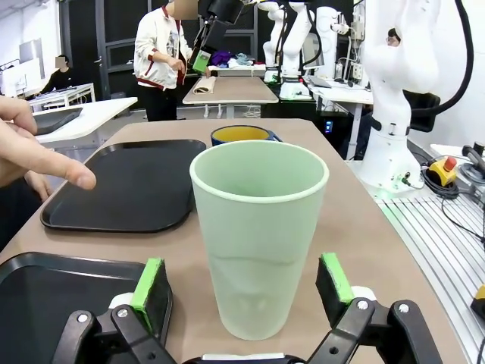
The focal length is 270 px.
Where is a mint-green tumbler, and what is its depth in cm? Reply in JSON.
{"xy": [258, 236], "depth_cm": 14.8}
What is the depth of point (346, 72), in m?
4.096
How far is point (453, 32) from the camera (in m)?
2.061
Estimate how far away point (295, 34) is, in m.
1.575
